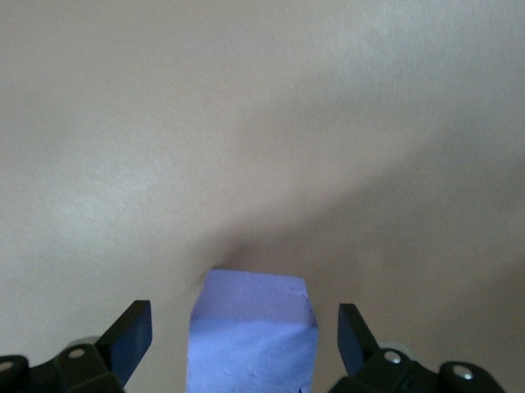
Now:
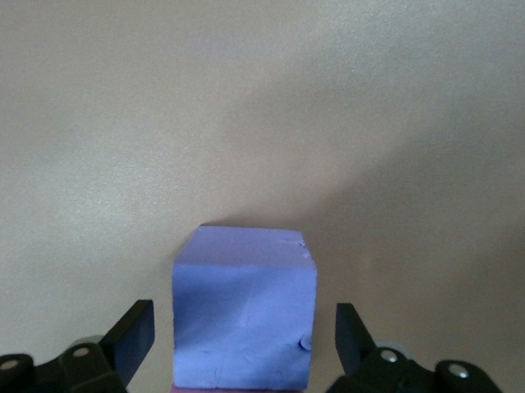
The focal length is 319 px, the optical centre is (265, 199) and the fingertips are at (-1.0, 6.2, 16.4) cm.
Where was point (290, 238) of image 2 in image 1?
[295, 287]
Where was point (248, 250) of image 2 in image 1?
[256, 301]
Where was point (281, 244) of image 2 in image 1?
[286, 295]
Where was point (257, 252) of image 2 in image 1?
[265, 304]
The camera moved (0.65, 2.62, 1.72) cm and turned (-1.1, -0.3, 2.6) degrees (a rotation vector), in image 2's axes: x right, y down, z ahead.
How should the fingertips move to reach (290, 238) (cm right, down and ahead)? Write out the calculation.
Match in image 1: (295, 287)
Lens distortion: small
Without the rotation = (295, 287) rotated by (1.1, 0.3, -2.6) degrees = (300, 279)
Disparity in y = 279 − 238 = 41 px
Pixels from centre = 279 − 199 = 80 px
Depth = (focal length × move down − pixels from centre × move ahead) ÷ disparity = (319 × 2.62 − 80 × 1.72) ÷ 41 = (835.78 − 137.6) ÷ 41 = 698.18 ÷ 41 = 17.0 cm
Right of the camera = (x − centre x) × depth ÷ focal length = (290 − 265) × 17.0 ÷ 319 = 1.3 cm
Down from the camera = (y − centre y) × depth ÷ focal length = (238 − 199) × 17.0 ÷ 319 = 2.1 cm
Offset = (right, down, depth) − fingertips = (1.3, 2.1, 17.0) − (-1.0, 6.2, 16.4) = (2.3, -4.1, 0.6) cm
If I closed now, would that point be between the fingertips? no
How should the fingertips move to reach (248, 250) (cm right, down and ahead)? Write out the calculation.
Match in image 1: (256, 301)
Lens distortion: small
Without the rotation = (256, 301) rotated by (1.1, 0.3, -2.6) degrees = (262, 295)
Disparity in y = 295 − 250 = 45 px
Pixels from centre = 295 − 199 = 96 px
Depth = (focal length × move down − pixels from centre × move ahead) ÷ disparity = (319 × 2.62 − 96 × 1.72) ÷ 45 = (835.78 − 165.12) ÷ 45 = 670.66 ÷ 45 = 14.9 cm
Right of the camera = (x − centre x) × depth ÷ focal length = (248 − 265) × 14.9 ÷ 319 = -0.8 cm
Down from the camera = (y − centre y) × depth ÷ focal length = (250 − 199) × 14.9 ÷ 319 = 2.4 cm
Offset = (right, down, depth) − fingertips = (-0.8, 2.4, 14.9) − (-1.0, 6.2, 16.4) = (0.2, -3.8, -1.5) cm
If I closed now, would that point be between the fingertips? no
